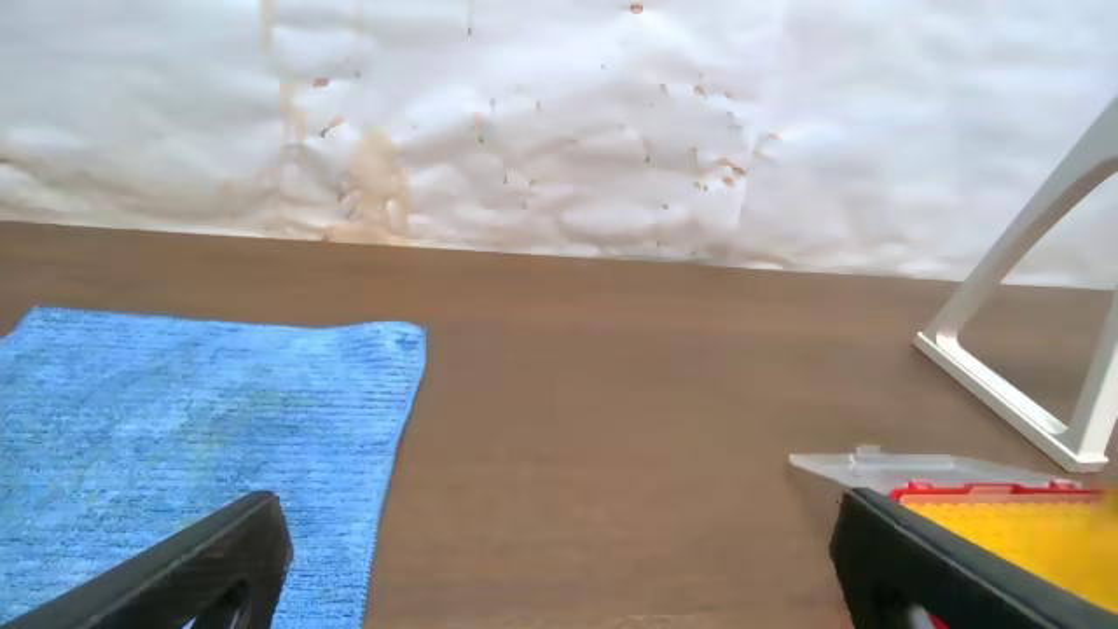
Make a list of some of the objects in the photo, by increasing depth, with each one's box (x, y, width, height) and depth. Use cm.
- blue cloth: [0, 308, 426, 321], 33.0 cm
- clear plastic lid: [790, 446, 283, 48], 37.3 cm
- white plastic stand: [914, 100, 204, 372], 38.3 cm

